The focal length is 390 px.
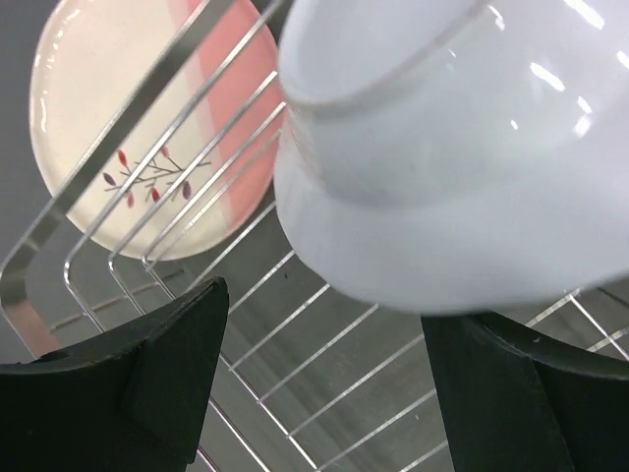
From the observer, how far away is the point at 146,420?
83 millimetres

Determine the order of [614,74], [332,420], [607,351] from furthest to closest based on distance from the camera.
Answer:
[332,420] → [607,351] → [614,74]

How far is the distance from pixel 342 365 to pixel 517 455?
200mm

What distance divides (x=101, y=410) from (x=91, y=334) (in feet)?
0.992

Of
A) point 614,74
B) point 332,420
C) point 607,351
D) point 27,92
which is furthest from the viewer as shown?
point 27,92

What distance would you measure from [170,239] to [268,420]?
15.4 cm

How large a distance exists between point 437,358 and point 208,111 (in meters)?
0.223

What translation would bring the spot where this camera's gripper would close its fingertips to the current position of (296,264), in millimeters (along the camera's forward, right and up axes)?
(119, -17, 0)

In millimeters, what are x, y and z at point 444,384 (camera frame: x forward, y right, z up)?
(117, 38, -45)

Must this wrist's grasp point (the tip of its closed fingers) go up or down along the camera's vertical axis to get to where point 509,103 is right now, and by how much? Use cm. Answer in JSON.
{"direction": "up", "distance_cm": 5.1}

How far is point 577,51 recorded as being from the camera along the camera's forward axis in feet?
0.286

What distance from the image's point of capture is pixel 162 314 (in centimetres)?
10.4

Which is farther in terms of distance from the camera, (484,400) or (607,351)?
(607,351)

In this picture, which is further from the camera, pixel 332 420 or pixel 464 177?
pixel 332 420

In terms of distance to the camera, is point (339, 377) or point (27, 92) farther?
point (27, 92)

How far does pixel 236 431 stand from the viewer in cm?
29.2

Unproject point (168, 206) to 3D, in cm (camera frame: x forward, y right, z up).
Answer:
(28.3, -11.2, 2.2)

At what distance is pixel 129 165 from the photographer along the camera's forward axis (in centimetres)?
28.8

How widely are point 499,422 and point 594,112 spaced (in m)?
0.073

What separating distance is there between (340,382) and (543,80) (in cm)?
23.1

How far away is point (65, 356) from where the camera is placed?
7.4 centimetres

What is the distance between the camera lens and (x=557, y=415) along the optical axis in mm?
61

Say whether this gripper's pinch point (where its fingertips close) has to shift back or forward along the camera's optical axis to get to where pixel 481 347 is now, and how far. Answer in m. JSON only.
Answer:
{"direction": "back", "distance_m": 0.059}

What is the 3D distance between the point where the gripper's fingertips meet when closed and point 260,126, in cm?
14.8

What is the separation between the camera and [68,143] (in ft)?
0.978

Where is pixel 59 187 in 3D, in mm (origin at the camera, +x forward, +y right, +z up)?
(298, -204, 39)

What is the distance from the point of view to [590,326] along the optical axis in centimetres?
22.7
